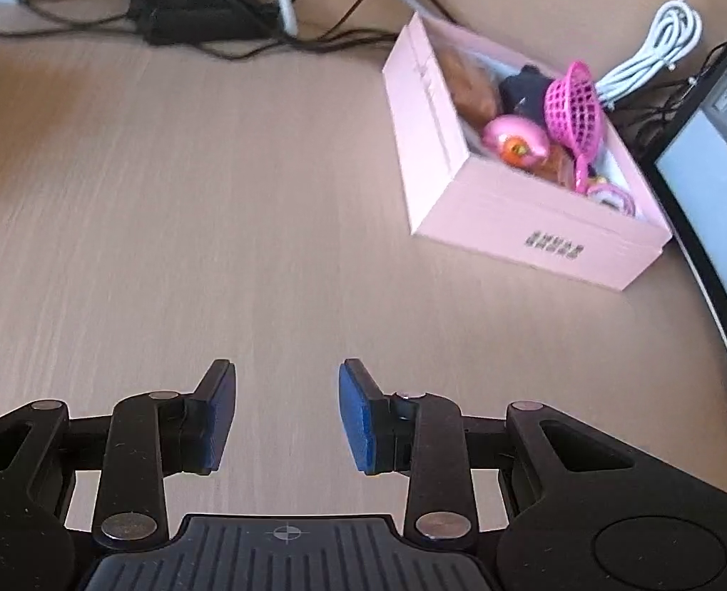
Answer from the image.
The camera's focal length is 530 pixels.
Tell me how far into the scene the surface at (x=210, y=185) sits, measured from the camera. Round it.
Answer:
29 cm
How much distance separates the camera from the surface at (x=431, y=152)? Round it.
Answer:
33 cm
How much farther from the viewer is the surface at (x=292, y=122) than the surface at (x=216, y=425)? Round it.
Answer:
25 cm
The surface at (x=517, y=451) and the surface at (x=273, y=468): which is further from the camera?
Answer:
the surface at (x=273, y=468)
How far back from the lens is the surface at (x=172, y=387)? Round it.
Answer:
22 cm
